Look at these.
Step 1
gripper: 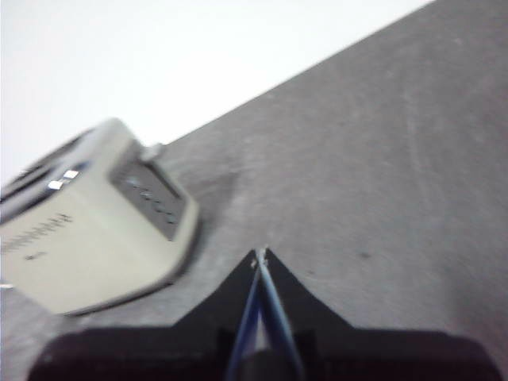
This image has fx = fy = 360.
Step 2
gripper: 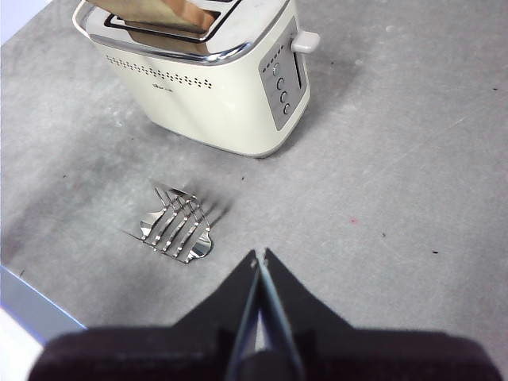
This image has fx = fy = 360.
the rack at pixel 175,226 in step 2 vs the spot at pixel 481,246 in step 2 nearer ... spot at pixel 481,246 in step 2
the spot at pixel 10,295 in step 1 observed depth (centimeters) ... 69.5
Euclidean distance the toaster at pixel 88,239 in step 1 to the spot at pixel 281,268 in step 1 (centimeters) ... 33.6
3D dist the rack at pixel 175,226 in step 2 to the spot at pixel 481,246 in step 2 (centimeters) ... 35.5
